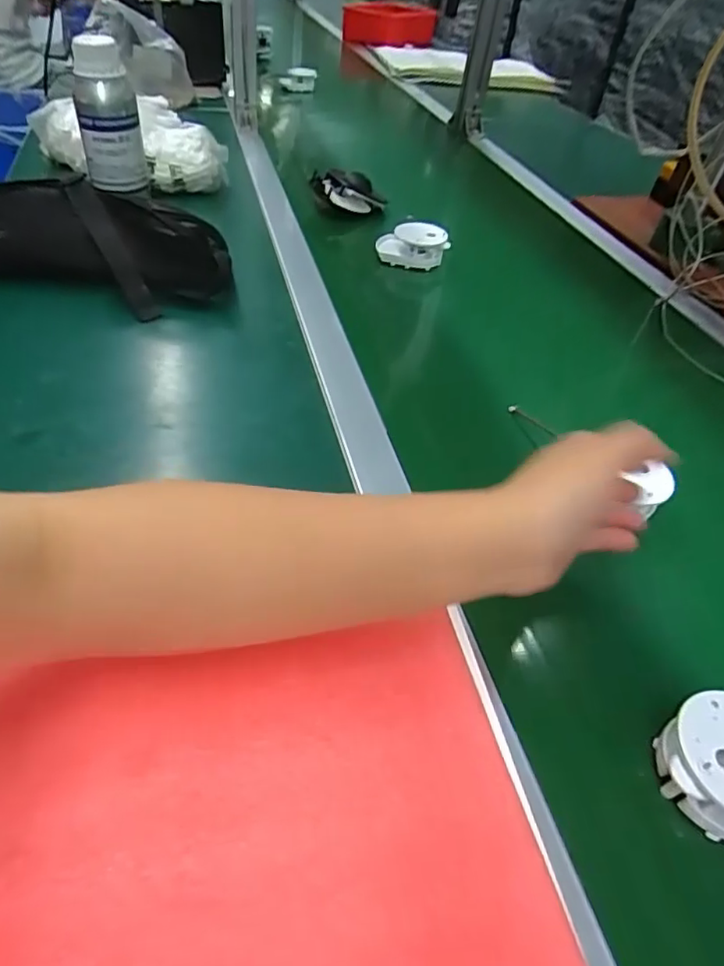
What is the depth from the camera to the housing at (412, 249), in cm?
69.5
